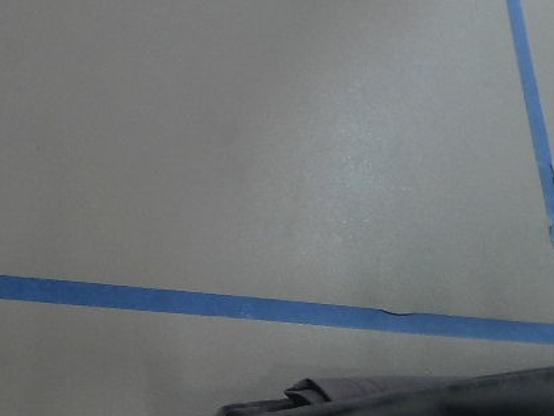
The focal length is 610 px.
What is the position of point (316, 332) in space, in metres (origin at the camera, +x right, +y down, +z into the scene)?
(0.017, 0.055, 0.274)

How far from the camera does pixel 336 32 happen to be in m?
0.34

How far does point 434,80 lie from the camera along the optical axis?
35.1 centimetres

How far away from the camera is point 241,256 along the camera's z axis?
27.8cm

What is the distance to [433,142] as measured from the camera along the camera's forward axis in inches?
13.13

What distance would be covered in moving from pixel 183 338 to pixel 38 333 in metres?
0.06

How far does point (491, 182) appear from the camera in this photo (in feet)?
1.09

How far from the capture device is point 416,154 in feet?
1.07

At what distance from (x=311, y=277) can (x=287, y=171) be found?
0.05m

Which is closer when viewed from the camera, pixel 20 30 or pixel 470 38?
pixel 20 30

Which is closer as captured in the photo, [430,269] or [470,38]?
[430,269]

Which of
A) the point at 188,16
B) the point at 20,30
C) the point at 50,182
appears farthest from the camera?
the point at 188,16

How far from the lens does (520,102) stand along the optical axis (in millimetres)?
362

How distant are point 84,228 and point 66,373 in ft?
0.21

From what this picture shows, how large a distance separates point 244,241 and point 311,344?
0.06 metres

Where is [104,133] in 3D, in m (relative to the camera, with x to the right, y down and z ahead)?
(-0.081, -0.035, 0.284)

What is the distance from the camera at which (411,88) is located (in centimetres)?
34.4

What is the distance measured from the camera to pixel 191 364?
0.832ft

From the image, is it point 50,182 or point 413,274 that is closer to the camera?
point 50,182

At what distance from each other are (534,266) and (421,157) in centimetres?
7.8

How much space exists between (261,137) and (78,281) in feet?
0.37

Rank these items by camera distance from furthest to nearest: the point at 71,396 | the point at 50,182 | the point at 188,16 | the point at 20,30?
the point at 188,16, the point at 20,30, the point at 50,182, the point at 71,396

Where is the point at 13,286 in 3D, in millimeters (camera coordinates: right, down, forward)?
(-109, 33, 246)
